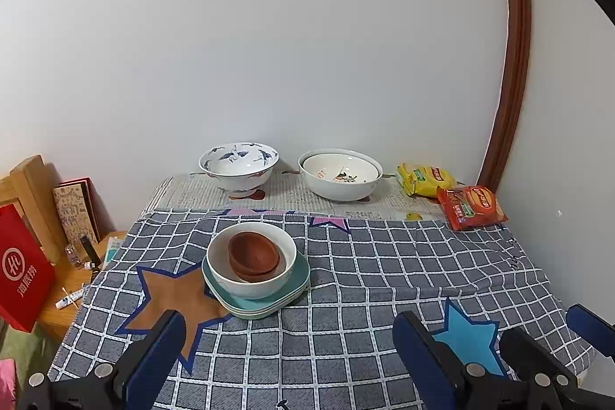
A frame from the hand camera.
Suppose an object were set at the exact midpoint of the red snack packet at 469,207 and the brown star. Would it show up right of the red snack packet at 469,207 in the image?
(A) no
(B) yes

(A) no

Is the brown star lost if only the left half of the frame is kept?
(A) yes
(B) no

(B) no

Suppose a toy car drives from the yellow snack packet at 422,181 straight to the photo's left side. Does it have to cross the middle of the photo?
(A) yes
(B) no

(A) yes

Turning the image 90 degrees counterclockwise, in which half would the red snack packet at 469,207 land, top or bottom?
(A) top
(B) bottom

(A) top

